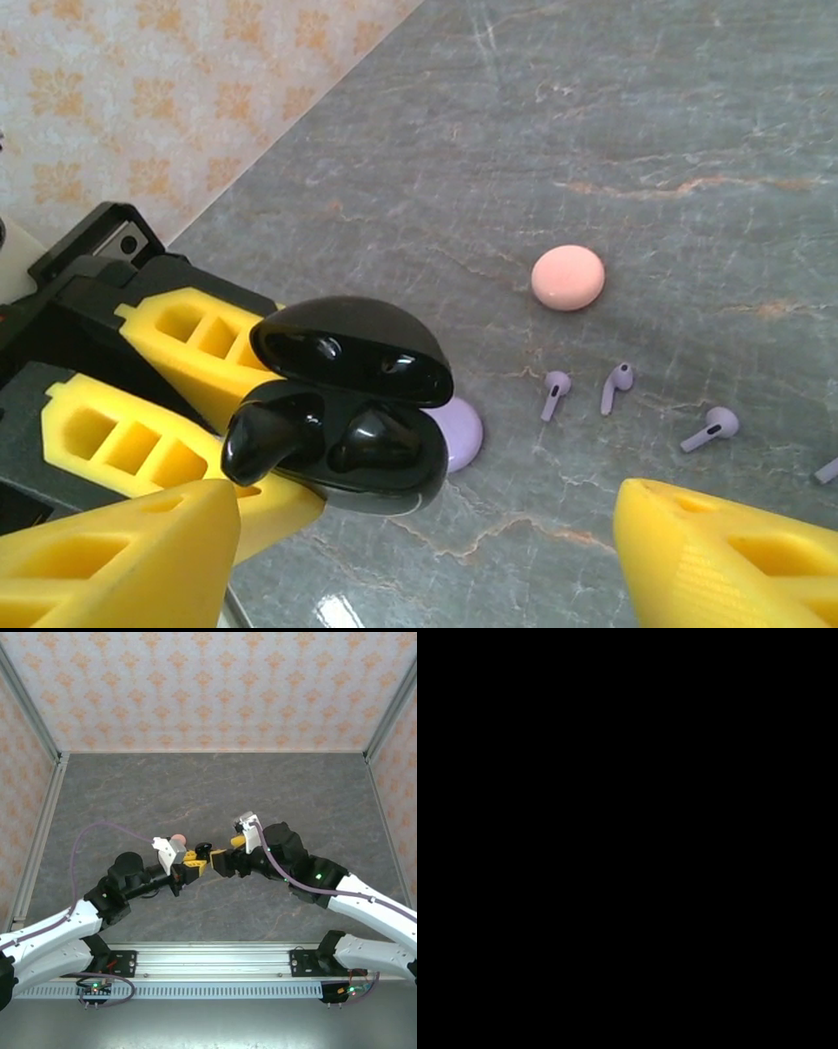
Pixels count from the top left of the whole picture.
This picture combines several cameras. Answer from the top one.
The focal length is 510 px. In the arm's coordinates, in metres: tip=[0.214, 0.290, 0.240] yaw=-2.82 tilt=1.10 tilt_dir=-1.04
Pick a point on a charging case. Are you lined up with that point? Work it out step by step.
Charging case: at (381, 489)
Going straight down, the gripper lands at: (588, 602)
Gap right in the image ≈ -0.012 m
Gap up in the image ≈ 0.005 m
Image right, in the arm's axes = (cos(yaw), sin(yaw)) = (cos(-2.82), sin(-2.82)) = (-0.949, -0.316)
Image up, in the arm's axes = (-sin(yaw), cos(yaw)) = (0.316, -0.949)
Move = gap right · image right + gap up · image up = -0.012 · (-0.949, -0.316) + 0.005 · (0.316, -0.949) = (0.013, -0.001) m
New position = tip + move = (0.214, 0.290) + (0.013, -0.001) = (0.227, 0.289) m
Distance to move = √(0.013² + (-0.001)²) = 0.013 m
Lined up (within 0.02 m)? 0.013 < 0.02, so yes
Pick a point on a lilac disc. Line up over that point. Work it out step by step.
Lilac disc: at (459, 433)
Going straight down, the gripper lands at: (588, 602)
Gap right in the image ≈ -0.059 m
Gap up in the image ≈ 0.094 m
Image right, in the arm's axes = (cos(yaw), sin(yaw)) = (cos(-2.82), sin(-2.82)) = (-0.949, -0.316)
Image up, in the arm's axes = (-sin(yaw), cos(yaw)) = (0.316, -0.949)
Move = gap right · image right + gap up · image up = -0.059 · (-0.949, -0.316) + 0.094 · (0.316, -0.949) = (0.086, -0.071) m
New position = tip + move = (0.214, 0.290) + (0.086, -0.071) = (0.300, 0.219) m
Distance to move = √(0.086² + (-0.071)²) = 0.112 m
Already lined up (within 0.02 m)? 0.112 ≥ 0.02, so no
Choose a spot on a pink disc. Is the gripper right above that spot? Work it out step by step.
Pink disc: at (569, 278)
Going straight down, the gripper lands at: (588, 602)
Gap right in the image ≈ 0.025 m (measured parallel to the ground, though from here the point appears left of the landing spot)
Gap up in the image ≈ 0.190 m
Image right, in the arm's axes = (cos(yaw), sin(yaw)) = (cos(-2.82), sin(-2.82)) = (-0.949, -0.316)
Image up, in the arm's axes = (-sin(yaw), cos(yaw)) = (0.316, -0.949)
Move = gap right · image right + gap up · image up = 0.025 · (-0.949, -0.316) + 0.190 · (0.316, -0.949) = (0.036, -0.188) m
New position = tip + move = (0.214, 0.290) + (0.036, -0.188) = (0.250, 0.102) m
Distance to move = √(0.036² + (-0.188)²) = 0.191 m
Lined up (within 0.02 m)? 0.191 ≥ 0.02, so no
